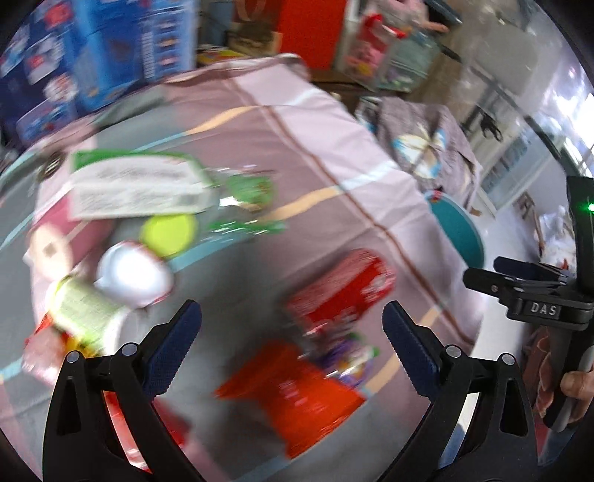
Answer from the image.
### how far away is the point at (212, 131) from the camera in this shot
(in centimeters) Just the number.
31.4

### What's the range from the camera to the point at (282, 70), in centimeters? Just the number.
38.0

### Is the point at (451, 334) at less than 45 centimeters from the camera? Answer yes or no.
Yes.

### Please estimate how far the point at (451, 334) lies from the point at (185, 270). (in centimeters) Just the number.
31.5

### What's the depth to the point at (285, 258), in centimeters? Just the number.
23.0

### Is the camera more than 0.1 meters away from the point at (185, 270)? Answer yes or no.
Yes.

